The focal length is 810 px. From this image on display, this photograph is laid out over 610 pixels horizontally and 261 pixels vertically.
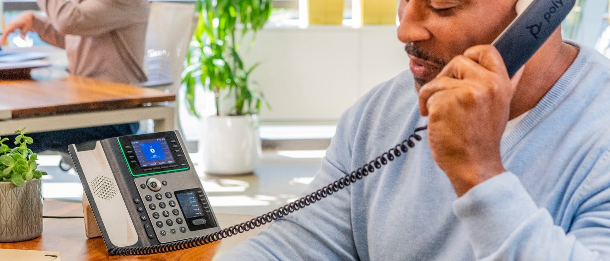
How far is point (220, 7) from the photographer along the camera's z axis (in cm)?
441

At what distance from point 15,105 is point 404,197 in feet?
5.81

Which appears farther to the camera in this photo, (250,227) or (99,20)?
(99,20)

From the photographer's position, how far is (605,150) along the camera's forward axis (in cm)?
96

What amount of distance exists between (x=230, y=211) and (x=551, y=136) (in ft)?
9.89

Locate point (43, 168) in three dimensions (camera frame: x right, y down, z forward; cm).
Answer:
(-159, 23, 485)

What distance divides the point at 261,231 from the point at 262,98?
370 cm

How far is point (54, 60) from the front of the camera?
4072 mm

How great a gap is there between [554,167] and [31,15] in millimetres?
3099

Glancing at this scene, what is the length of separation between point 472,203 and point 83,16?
301 cm

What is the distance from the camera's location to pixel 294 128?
5628 millimetres

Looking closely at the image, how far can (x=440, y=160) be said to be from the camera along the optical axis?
91cm

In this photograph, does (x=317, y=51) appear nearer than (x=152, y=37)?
No

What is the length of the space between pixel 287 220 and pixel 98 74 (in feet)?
8.75

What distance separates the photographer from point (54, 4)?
3619 mm

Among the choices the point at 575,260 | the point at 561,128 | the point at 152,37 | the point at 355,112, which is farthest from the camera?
the point at 152,37

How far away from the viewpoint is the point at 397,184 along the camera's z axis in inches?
46.8

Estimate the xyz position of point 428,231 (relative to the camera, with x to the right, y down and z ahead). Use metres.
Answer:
(0.17, 0.14, 1.13)

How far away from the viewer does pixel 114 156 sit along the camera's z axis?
1.42 metres

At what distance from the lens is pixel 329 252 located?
121 cm

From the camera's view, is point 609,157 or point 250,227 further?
point 250,227

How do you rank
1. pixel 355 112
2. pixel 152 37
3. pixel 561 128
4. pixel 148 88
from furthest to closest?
pixel 152 37, pixel 148 88, pixel 355 112, pixel 561 128

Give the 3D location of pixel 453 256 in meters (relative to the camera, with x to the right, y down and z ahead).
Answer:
(0.20, 0.17, 1.10)
